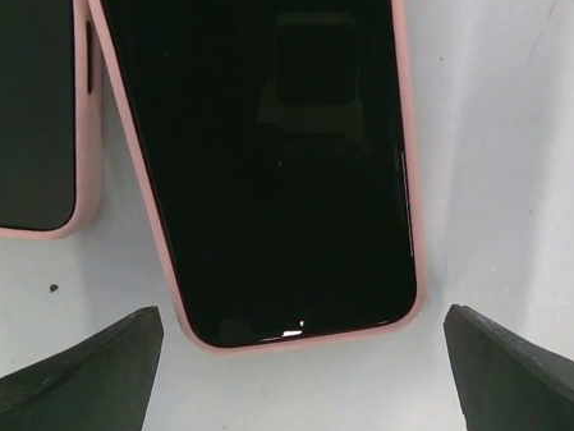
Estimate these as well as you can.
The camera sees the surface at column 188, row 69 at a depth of 13.7 cm.
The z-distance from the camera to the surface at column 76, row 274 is 16.2 cm.
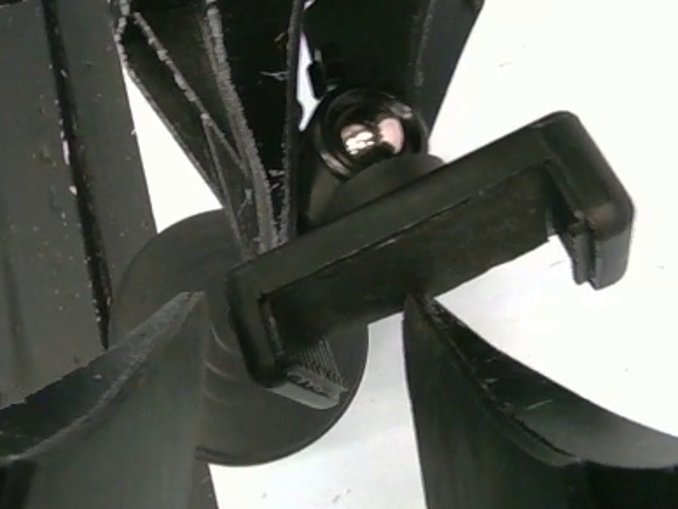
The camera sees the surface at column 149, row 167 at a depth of 40.6 cm.
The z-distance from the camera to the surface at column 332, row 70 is 16.6 cm.
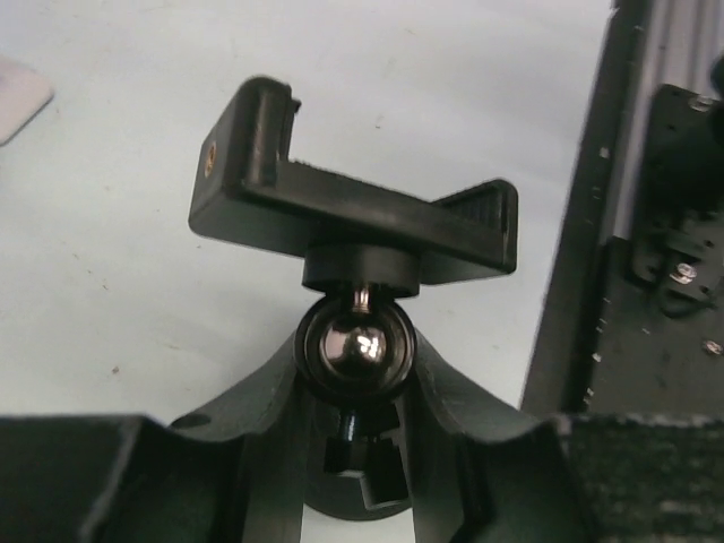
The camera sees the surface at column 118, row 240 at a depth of 30.5 cm.
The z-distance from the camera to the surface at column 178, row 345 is 28.3 cm.
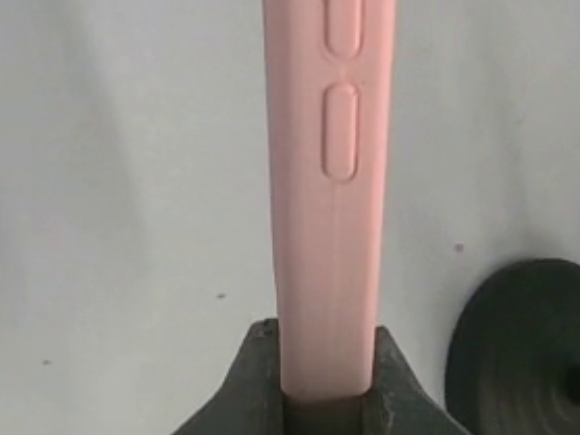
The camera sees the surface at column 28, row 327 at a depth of 26.0 cm.
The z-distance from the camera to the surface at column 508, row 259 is 36.1 cm.
